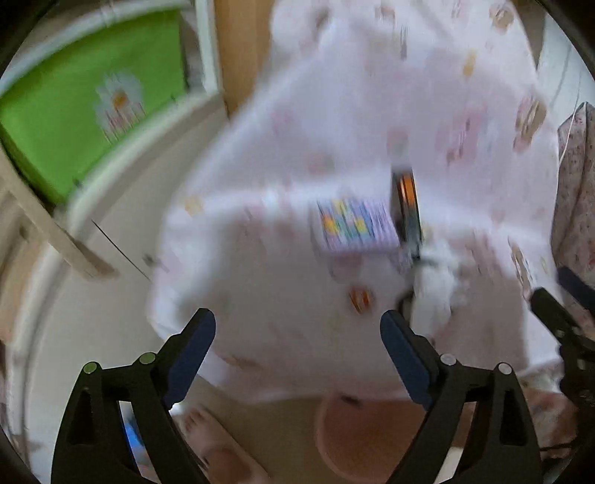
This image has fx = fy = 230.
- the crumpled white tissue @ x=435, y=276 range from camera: 19.9cm.
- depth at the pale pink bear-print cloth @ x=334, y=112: 17.4cm.
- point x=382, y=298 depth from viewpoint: 18.6cm.
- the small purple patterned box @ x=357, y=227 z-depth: 19.3cm.
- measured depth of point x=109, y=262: 30.3cm.
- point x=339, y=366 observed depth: 15.7cm.
